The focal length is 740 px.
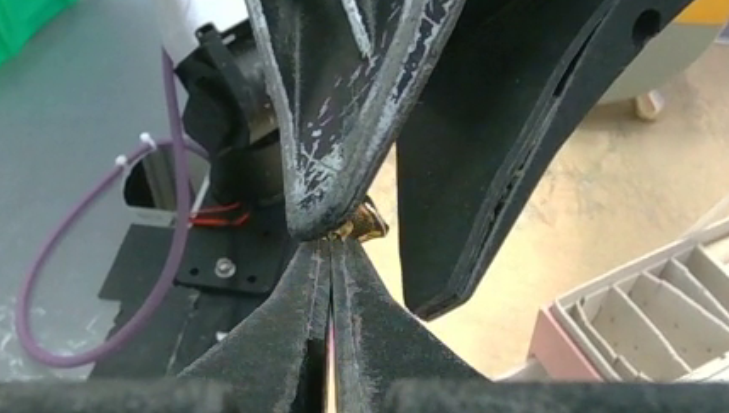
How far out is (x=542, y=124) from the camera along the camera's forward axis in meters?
0.15

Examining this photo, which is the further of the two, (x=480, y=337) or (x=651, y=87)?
(x=651, y=87)

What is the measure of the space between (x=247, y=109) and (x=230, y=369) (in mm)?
366

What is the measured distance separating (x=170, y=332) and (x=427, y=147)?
343 millimetres

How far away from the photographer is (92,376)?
1.474 feet

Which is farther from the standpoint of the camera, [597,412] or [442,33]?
[442,33]

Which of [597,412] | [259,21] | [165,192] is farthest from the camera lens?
[165,192]

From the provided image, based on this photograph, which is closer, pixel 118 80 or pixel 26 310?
pixel 26 310

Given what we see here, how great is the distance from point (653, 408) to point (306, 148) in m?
0.11

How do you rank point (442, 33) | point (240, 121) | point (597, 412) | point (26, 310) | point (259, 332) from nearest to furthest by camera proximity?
1. point (597, 412)
2. point (259, 332)
3. point (442, 33)
4. point (240, 121)
5. point (26, 310)

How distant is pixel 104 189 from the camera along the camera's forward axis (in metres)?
0.56

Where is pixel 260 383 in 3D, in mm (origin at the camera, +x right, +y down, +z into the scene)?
(-11, 18, 77)

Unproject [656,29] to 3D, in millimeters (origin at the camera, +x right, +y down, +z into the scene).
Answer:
(66, -40, 167)

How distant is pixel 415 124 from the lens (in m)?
0.18

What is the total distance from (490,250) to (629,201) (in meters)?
0.43

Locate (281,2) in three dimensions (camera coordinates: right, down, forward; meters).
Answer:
(-0.019, -0.046, 0.165)

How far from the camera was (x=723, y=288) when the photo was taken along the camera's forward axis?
0.41 m

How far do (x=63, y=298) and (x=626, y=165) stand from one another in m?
0.42

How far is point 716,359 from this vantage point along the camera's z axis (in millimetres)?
371

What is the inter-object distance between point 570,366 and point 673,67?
0.28 metres

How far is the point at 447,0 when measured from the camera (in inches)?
5.31

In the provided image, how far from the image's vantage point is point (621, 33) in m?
0.16

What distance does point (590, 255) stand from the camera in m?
0.51
